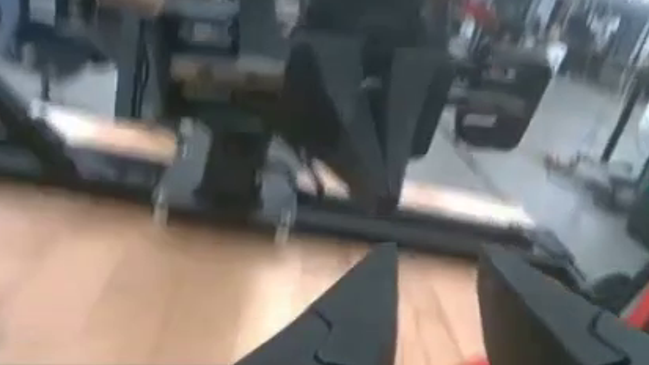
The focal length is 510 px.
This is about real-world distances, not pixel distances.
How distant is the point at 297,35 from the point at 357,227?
0.312 metres

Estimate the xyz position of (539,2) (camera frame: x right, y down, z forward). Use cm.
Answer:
(188.0, -157.2, 423.5)

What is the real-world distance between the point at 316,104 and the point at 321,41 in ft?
0.086

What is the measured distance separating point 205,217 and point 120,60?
1.390 meters

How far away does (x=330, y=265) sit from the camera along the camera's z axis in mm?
465

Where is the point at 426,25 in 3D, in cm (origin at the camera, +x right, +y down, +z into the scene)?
(5.0, -7.5, 24.0)

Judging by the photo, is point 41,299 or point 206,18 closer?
point 206,18

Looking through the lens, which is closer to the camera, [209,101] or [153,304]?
[209,101]

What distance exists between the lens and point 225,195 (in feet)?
1.568

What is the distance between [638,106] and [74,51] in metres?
3.810

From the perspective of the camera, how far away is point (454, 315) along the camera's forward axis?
17.07 inches

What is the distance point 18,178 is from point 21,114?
2.38 inches

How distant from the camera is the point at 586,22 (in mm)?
4129

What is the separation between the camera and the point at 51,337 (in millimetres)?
325

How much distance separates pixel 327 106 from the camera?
213 millimetres

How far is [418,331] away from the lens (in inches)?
15.85

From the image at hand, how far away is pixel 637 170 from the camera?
371.0 centimetres

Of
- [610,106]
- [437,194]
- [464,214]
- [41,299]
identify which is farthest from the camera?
[610,106]

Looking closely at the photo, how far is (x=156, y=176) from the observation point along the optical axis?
1.613 ft

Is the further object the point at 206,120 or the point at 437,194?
the point at 437,194

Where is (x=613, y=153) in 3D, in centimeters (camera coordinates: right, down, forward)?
(235.6, -24.1, 385.2)

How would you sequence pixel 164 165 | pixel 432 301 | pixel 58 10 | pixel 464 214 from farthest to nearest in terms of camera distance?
pixel 58 10
pixel 464 214
pixel 164 165
pixel 432 301
